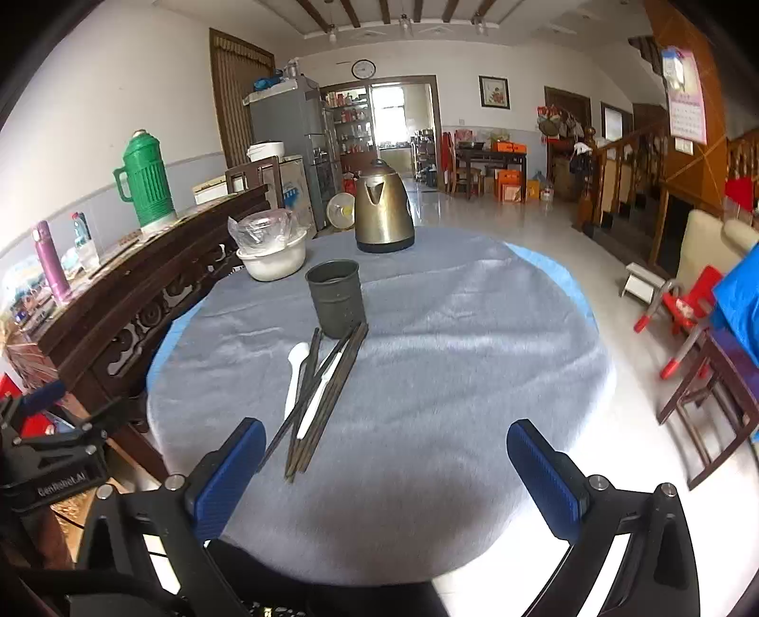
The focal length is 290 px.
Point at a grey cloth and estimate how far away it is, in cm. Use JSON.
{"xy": [450, 380], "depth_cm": 36.2}
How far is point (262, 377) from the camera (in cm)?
39.8
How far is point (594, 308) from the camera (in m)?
1.445
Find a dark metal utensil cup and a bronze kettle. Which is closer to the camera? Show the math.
Dark metal utensil cup: at (336, 297), depth ≈ 39.8 cm
Bronze kettle: at (383, 214), depth ≈ 65.8 cm
Depths: 39.8 < 65.8
Answer: dark metal utensil cup
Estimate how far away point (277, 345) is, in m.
0.455
